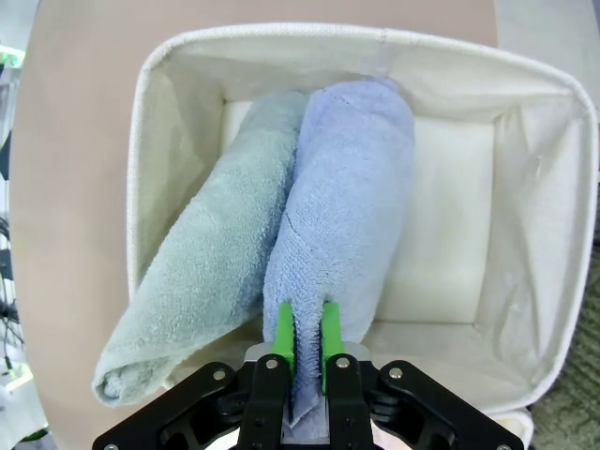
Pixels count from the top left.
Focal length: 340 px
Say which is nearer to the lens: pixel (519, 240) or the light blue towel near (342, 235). Between pixel (519, 240) and the light blue towel near (342, 235), the one that comes first in depth is the light blue towel near (342, 235).
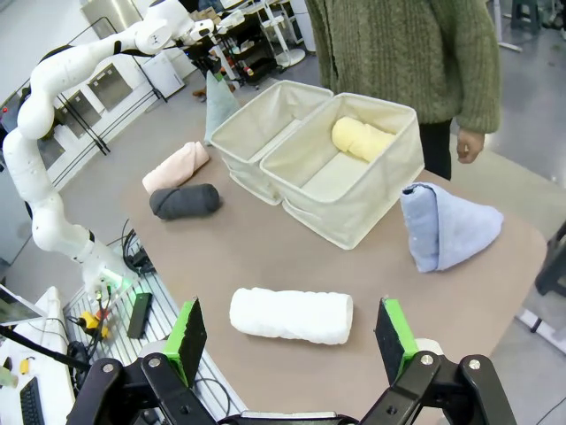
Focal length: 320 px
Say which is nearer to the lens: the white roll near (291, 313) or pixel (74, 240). Between the white roll near (291, 313) and pixel (74, 240), the one that comes first in depth is the white roll near (291, 313).
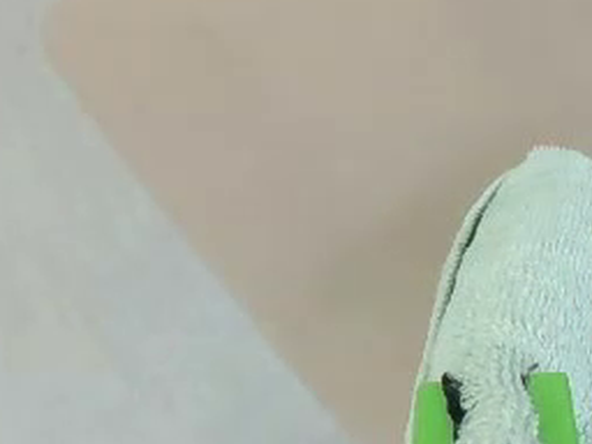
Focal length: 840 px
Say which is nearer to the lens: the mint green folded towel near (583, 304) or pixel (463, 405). Between the mint green folded towel near (583, 304) and pixel (463, 405), the one that comes first in depth is pixel (463, 405).
